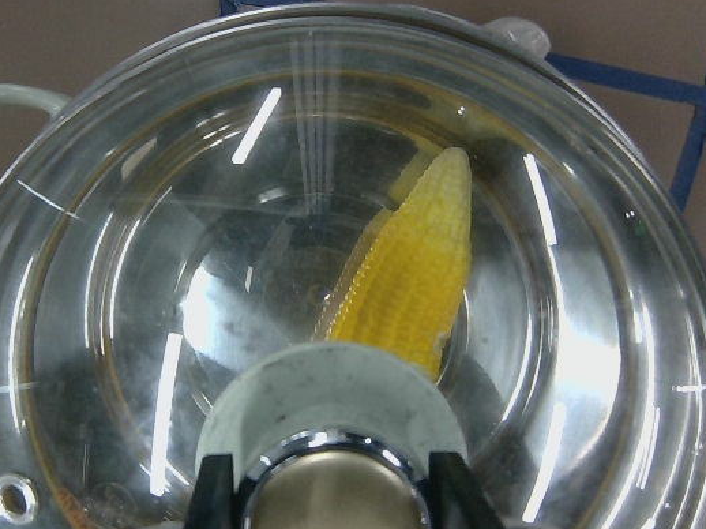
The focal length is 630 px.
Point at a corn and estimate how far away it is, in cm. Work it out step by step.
Pixel: (404, 278)
Opposite edges: (364, 233), (468, 272)
Size in pixels = √((468 − 364)² + (272 − 233)²) = 111 px
True size ≈ 4.3 cm
Distance = focal length × true size ÷ size in pixels = 630 × 4.3 ÷ 111 = 24.4 cm
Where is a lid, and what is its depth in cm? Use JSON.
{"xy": [164, 244], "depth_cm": 24.4}
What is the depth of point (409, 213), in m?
0.236
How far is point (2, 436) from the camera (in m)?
0.206
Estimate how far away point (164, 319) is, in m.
0.251
